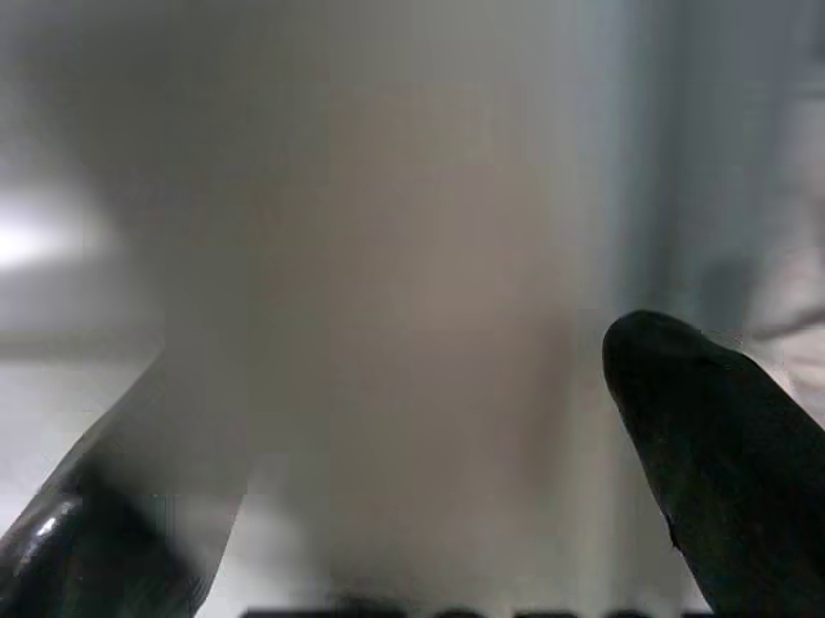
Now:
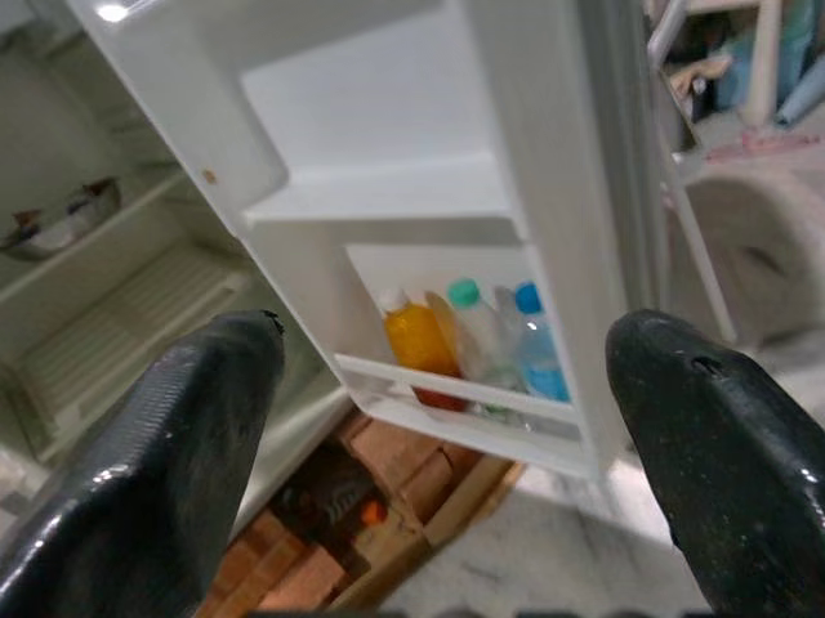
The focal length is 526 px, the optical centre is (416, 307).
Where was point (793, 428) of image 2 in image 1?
on the gripper
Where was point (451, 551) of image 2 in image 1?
out of view
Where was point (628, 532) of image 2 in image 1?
out of view
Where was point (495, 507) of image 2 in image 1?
out of view
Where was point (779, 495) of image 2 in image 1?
on the gripper
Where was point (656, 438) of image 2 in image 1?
on the gripper
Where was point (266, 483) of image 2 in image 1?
out of view
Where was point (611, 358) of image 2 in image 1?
on the gripper
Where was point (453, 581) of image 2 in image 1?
out of view
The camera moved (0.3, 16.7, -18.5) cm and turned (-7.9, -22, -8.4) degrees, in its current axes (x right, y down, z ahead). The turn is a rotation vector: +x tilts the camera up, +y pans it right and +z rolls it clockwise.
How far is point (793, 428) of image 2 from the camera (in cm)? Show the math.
Match in image 1: it moves with the camera, so can't triangulate
Estimated depth ≈ 6.2 cm
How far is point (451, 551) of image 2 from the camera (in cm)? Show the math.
Match in image 1: out of view, so can't triangulate
Estimated depth ≈ 83.2 cm
